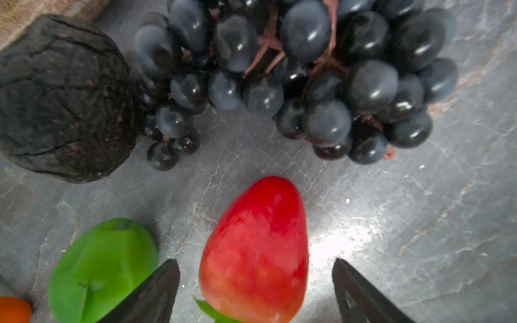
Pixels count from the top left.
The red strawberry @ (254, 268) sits 1.4 centimeters from the gripper's fingertips.
